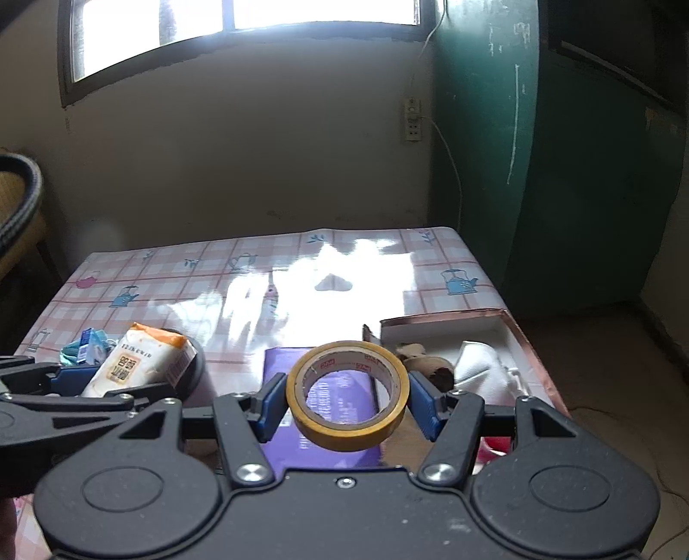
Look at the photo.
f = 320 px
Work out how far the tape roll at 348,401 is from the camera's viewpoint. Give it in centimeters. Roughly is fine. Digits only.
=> 25
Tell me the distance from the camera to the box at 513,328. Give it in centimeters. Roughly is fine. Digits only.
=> 37
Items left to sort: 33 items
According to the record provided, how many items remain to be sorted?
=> There are 33 items left to sort.
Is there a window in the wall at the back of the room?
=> Yes, there is a window in the back wall.
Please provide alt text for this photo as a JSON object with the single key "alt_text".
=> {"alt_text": "A gripper holds a yellow roll of tape above a sunlit table with a checked cloth, an open box and various items."}
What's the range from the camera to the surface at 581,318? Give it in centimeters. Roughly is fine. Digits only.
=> 100
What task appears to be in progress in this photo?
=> The gripper appears to be picking up or moving a roll of tape over a table of assorted items.
